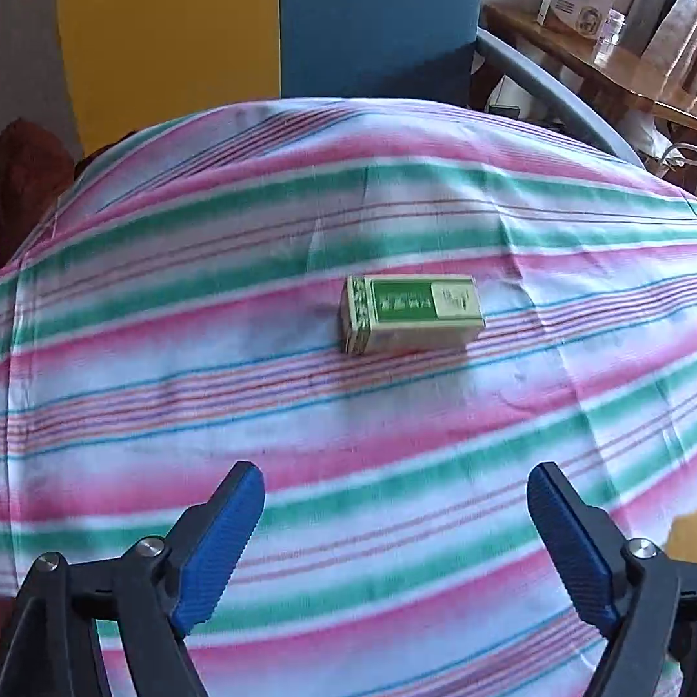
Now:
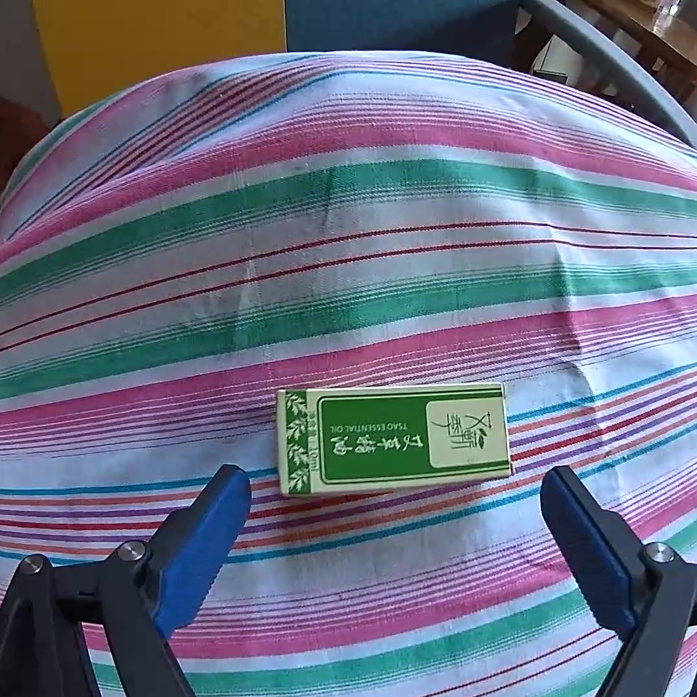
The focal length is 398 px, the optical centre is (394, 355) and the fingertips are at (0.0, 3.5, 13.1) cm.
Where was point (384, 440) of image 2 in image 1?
[409, 302]
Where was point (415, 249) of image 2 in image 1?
[415, 214]
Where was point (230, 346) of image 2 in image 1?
[303, 270]
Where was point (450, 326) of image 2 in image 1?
[437, 259]
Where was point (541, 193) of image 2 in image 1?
[488, 184]
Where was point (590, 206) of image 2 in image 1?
[521, 193]
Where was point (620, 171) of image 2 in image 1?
[543, 171]
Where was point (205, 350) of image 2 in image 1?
[285, 273]
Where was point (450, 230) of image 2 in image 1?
[434, 204]
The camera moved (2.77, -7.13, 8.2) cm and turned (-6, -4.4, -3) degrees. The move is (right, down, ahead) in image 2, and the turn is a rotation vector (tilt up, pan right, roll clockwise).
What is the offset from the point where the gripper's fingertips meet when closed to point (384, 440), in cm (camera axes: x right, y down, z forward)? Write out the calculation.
Match in image 1: (409, 302)
Lens distortion: small
Corrected for the turn = (409, 302) rotated by (6, 4.4, 3) degrees = (444, 260)
Disparity in y = 260 - 440 = -180 px
Pixels from centre = 260 - 355 = -95 px
Depth = (focal length * move down - pixels from centre * move ahead) / disparity = (398 * (-7.13) - (-95) * 8.2) / (-180) = (-2837.74 - (-779)) / (-180) = -2058.74 / (-180) = 11.4 cm
Right of the camera = (x - centre x) * depth / focal length = (384 - 394) * 11.4 / 398 = -0.3 cm
Down from the camera = (y - centre y) * depth / focal length = (440 - 355) * 11.4 / 398 = 2.4 cm
Offset = (right, down, depth) - fingertips = (-0.3, 2.4, 11.4) - (0.0, 3.5, 13.1) = (-0.3, -1.1, -1.7) cm
Between the fingers? maybe
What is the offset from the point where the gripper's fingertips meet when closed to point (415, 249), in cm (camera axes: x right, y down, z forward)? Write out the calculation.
Match in image 1: (415, 214)
Lens distortion: too large to triangulate
Depth: about 14.0 cm
Right of the camera = (x - centre x) * depth / focal length = (415 - 394) * 14.0 / 398 = 0.7 cm
Down from the camera = (y - centre y) * depth / focal length = (249 - 355) * 14.0 / 398 = -3.7 cm
Offset = (right, down, depth) - fingertips = (0.7, -3.7, 14.0) - (0.0, 3.5, 13.1) = (0.7, -7.2, 0.9) cm
Between the fingers? no
